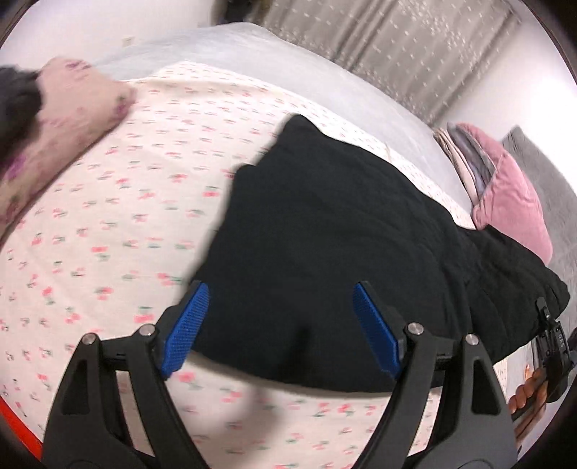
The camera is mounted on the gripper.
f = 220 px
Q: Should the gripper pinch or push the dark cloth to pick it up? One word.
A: Pinch
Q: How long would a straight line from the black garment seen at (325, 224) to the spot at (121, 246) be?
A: 214 mm
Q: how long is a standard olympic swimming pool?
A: An Olympic swimming pool is 50 metres long.
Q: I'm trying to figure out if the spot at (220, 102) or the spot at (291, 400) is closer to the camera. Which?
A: the spot at (291, 400)
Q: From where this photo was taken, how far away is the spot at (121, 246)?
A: 168 mm
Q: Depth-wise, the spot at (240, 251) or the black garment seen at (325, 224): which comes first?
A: the spot at (240, 251)
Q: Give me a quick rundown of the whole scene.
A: A black piece of fabric is spread out on a bed with a white sheet printed with small red and pink motifs. Pink and grey cloth items sit near the far right edge, and a pink patterned pillow or cushion is at the left. Gripper fingers with blue tips reach in from the bottom, and part of another gripper holds up the cloth at the right.
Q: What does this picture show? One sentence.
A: A robot gripper with blue-tipped fingers is over a black cloth lying on a bed with a printed sheet, while another gripper at the right lifts a corner of the cloth.
